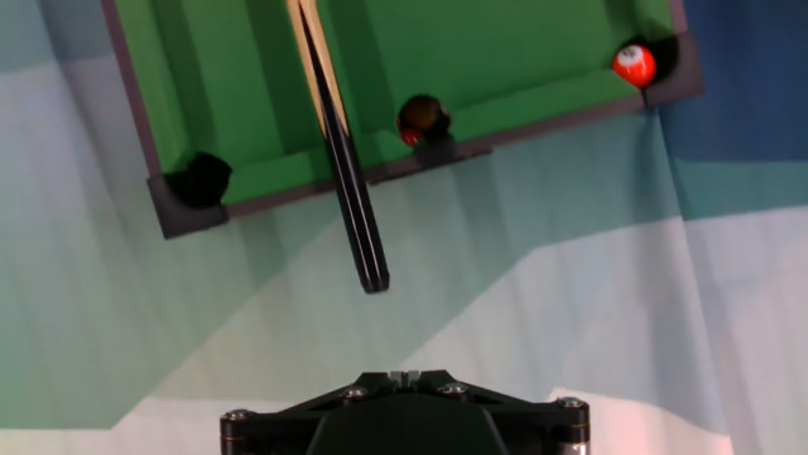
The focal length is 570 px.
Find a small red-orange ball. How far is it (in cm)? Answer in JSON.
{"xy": [634, 61], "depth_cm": 36.2}
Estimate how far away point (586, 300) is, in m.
0.442
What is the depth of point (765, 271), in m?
0.445
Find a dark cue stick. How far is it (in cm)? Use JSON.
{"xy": [347, 164], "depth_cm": 33.9}
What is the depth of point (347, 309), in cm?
43.6
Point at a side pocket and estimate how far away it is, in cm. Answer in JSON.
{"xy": [423, 121], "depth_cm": 40.2}
